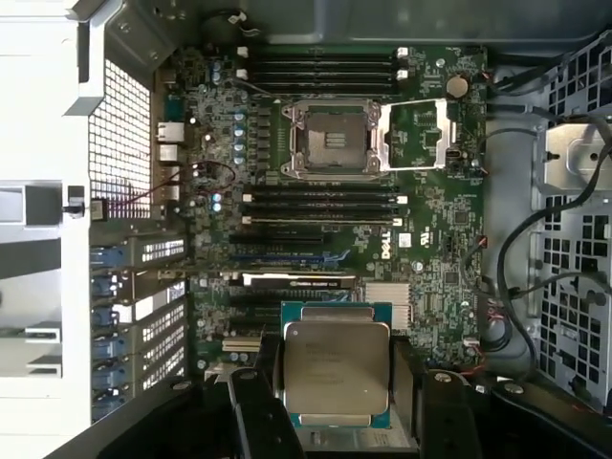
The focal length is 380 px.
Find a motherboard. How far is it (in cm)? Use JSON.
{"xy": [332, 158], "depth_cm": 36.0}
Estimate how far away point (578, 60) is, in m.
0.325
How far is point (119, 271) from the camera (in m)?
0.257
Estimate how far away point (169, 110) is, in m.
0.354
